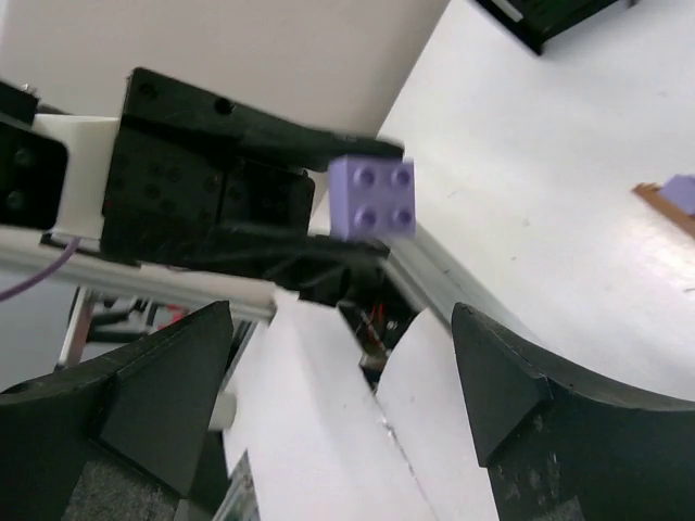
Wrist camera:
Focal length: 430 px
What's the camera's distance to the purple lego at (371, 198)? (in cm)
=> 16.7 centimetres.
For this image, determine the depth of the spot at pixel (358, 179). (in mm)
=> 165 millimetres.
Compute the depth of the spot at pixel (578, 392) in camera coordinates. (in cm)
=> 7.2 centimetres.
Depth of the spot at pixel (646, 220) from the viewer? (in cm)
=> 35.4 centimetres.
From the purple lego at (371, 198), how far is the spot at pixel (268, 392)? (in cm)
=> 76.4 centimetres.
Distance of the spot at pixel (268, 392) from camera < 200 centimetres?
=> Yep.
